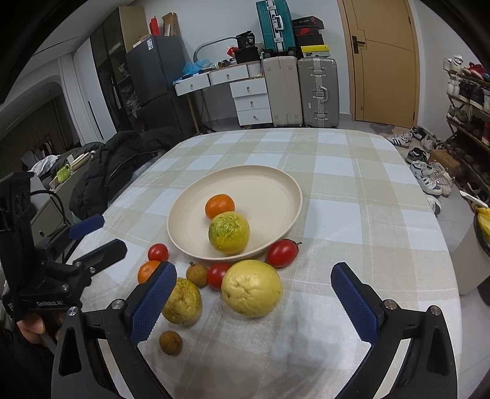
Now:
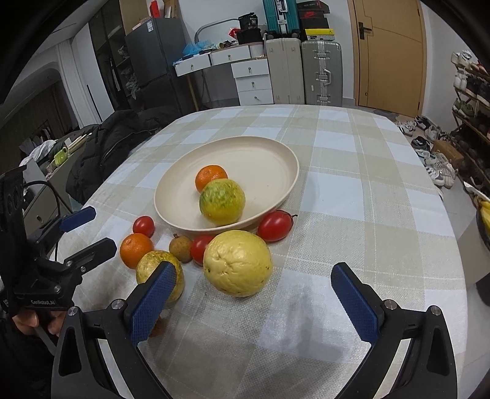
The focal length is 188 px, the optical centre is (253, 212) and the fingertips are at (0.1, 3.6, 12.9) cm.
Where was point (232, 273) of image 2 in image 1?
[249, 298]
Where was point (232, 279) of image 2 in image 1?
[249, 303]
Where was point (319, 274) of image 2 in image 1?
[323, 295]
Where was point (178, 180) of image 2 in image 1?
[188, 208]
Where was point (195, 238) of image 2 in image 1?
[210, 266]
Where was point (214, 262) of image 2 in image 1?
[233, 290]
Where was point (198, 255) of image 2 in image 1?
[215, 282]
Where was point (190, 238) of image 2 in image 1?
[205, 266]
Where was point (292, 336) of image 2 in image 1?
[300, 348]
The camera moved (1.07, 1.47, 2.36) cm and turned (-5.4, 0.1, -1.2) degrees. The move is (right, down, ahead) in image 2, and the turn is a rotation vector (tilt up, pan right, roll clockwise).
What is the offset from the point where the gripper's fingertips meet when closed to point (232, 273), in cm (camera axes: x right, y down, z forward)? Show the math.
Same point in image 1: (249, 298)
Lens distortion: small
With the camera's turn undone = (249, 298) rotated by (5.4, -0.1, 1.2) degrees = (247, 277)
Parallax in x = 247 − 232 = 15 px
Pixels from centre = 247 − 253 = -6 px
Depth = (focal length × move right − pixels from centre × move ahead) ÷ parallax = (188 × 1.07 − (-6) × 2.36) ÷ 15 = (201.16 − (-14.16)) ÷ 15 = 215.32 ÷ 15 = 14.4 cm
Right of the camera ≈ -1.7 cm
Down from the camera ≈ 4.8 cm
Offset = (right, down, depth) − fingertips = (-1.7, 4.8, 14.4) − (0.1, 3.6, 12.9) = (-1.8, 1.2, 1.5) cm
Between the fingers? maybe
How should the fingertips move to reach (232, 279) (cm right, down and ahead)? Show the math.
Same point in image 1: (249, 303)
Lens distortion: small
With the camera's turn undone = (249, 303) rotated by (5.4, -0.1, 1.2) degrees = (247, 282)
Parallax in x = 247 − 232 = 15 px
Pixels from centre = 247 − 253 = -6 px
Depth = (focal length × move right − pixels from centre × move ahead) ÷ parallax = (188 × 1.07 − (-6) × 2.36) ÷ 15 = (201.16 − (-14.16)) ÷ 15 = 215.32 ÷ 15 = 14.4 cm
Right of the camera ≈ -1.7 cm
Down from the camera ≈ 5.4 cm
Offset = (right, down, depth) − fingertips = (-1.7, 5.4, 14.4) − (0.1, 3.6, 12.9) = (-1.8, 1.8, 1.5) cm
Between the fingers? no
